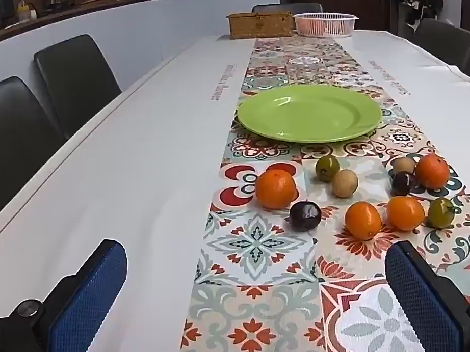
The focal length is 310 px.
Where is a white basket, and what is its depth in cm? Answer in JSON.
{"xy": [311, 24], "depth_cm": 113.9}
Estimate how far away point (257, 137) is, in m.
0.44
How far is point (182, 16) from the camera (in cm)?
204.1
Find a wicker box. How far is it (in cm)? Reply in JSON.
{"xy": [249, 24], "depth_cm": 116.9}
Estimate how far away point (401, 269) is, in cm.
9.3
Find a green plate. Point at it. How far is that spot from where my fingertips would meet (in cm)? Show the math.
Where the fingertips would meet: pixel (255, 235), depth ~ 13.1 cm
Green plate: pixel (294, 114), depth ~ 48.8 cm
Forward = object depth - fingertip depth = 48.8 - 13.1 = 35.7 cm
Right of the fingertips ~ 6.1 cm
Down from the fingertips ~ -9.7 cm
Total distance = sqrt(forward**2 + right**2 + down**2) = sqrt(35.7**2 + 6.1**2 + (-9.7)**2) = 37.5 cm
